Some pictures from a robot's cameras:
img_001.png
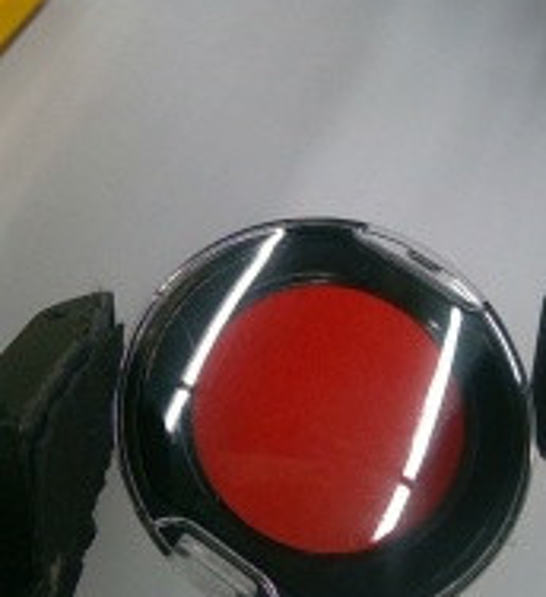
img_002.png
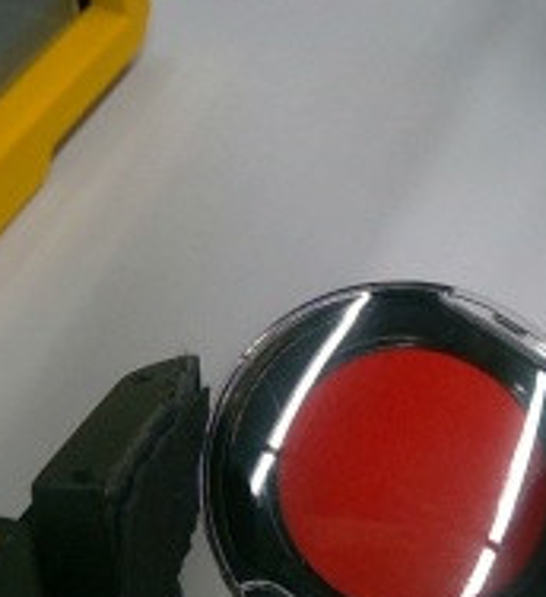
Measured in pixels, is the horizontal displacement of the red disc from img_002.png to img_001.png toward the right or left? left
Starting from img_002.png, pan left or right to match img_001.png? right
